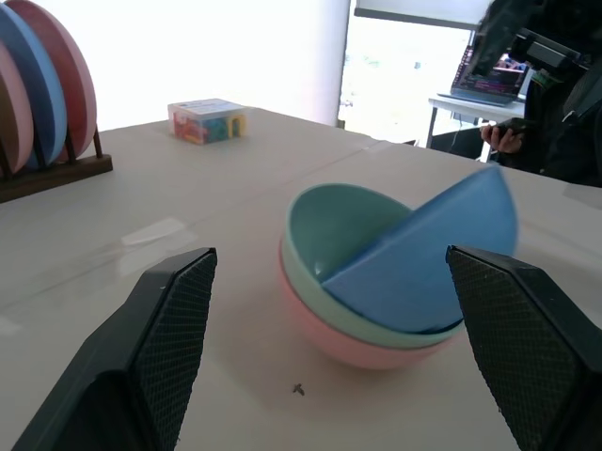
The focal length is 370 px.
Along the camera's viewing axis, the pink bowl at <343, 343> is 21 centimeters out.
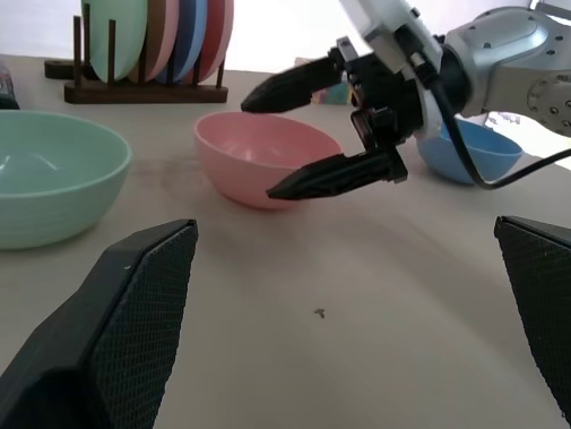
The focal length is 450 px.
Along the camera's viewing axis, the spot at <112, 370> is 6 centimeters out.
